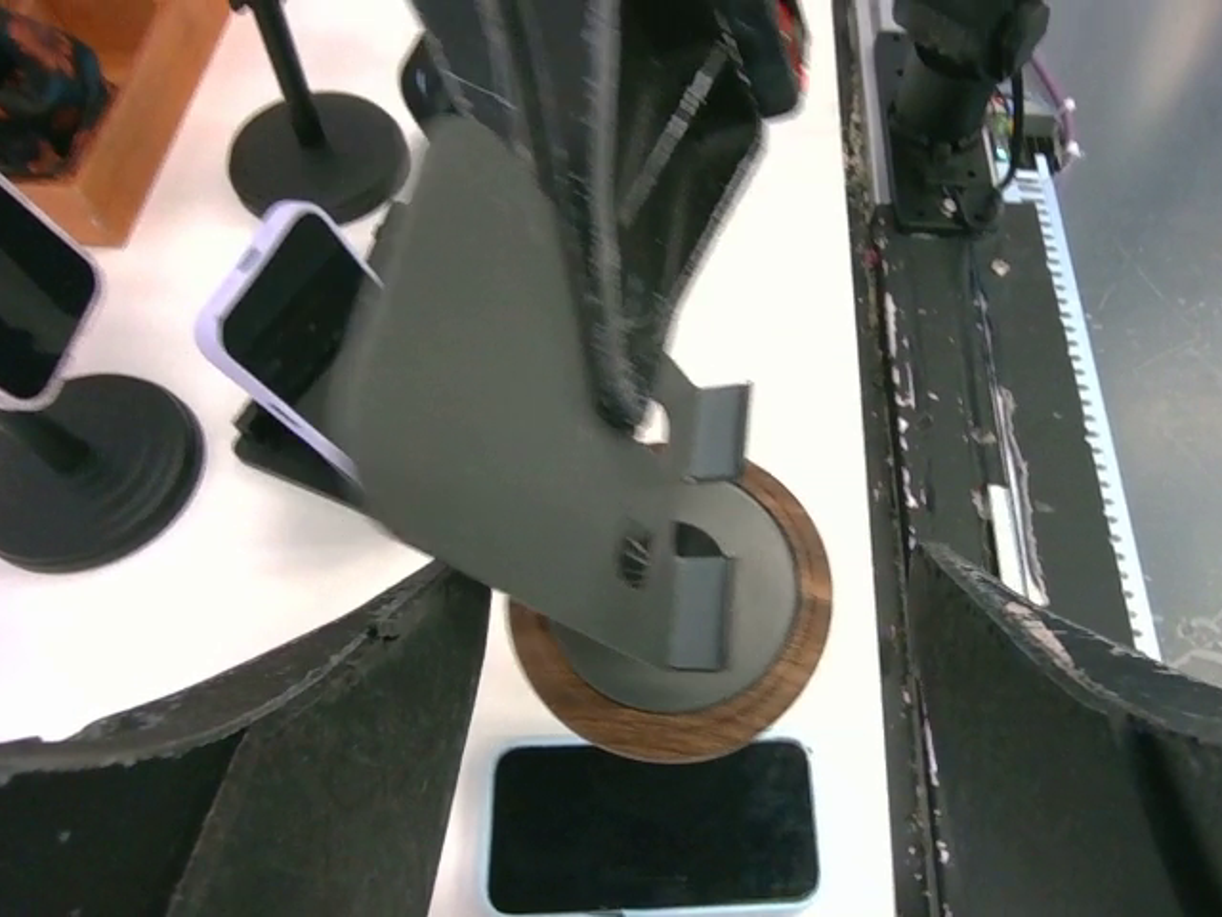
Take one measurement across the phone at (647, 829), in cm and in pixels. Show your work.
True size ≈ 14.3 cm
Edges: (492, 832), (815, 826)
Apparent size = √((815 - 492)² + (832 - 826)²) = 323 px
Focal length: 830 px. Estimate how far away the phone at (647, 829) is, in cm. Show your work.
Depth = focal length × true size / apparent size = 830 × 14.3 / 323 = 36.7 cm
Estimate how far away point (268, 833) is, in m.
0.073
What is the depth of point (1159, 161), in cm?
59.7
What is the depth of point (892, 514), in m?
0.458
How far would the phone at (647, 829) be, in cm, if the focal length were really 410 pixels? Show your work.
Depth = focal length × true size / apparent size = 410 × 14.3 / 323 = 18.2 cm
